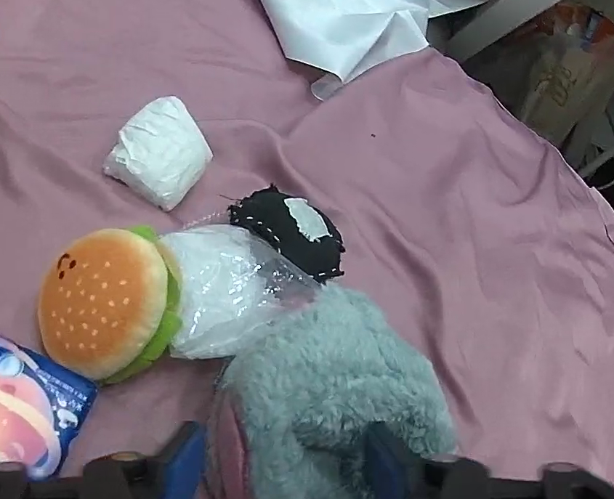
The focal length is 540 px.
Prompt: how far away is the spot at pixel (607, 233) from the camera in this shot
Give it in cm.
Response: It's about 49.2 cm away.

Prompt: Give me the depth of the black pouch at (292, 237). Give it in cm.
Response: 24.7 cm, roughly.

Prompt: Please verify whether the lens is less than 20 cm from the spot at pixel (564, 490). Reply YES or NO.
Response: YES

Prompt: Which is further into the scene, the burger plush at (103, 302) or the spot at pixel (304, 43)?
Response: The spot at pixel (304, 43) is deeper.

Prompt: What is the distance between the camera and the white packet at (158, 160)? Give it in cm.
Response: Roughly 24.0 cm.

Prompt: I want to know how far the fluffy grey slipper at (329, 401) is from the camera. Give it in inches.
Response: I'd estimate 5.7 in.

